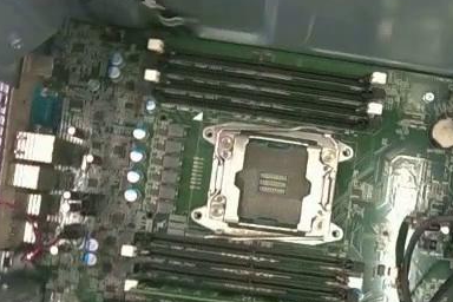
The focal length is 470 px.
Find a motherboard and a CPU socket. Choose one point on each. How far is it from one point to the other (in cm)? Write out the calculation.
Motherboard: pixel (227, 188), depth: about 31.1 cm
CPU socket: pixel (271, 176), depth: about 31.7 cm
Difference in the image plane: about 3.1 cm
Depth difference = 31.7 - 31.1 = 0.6 cm
Total distance = sqrt(difference in the image plane^2 + depth difference^2) = sqrt(3.1^2 + 0.6^2) = 3.2 cm
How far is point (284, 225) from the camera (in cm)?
31.5
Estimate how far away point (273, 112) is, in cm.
31.8
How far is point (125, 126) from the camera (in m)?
0.316
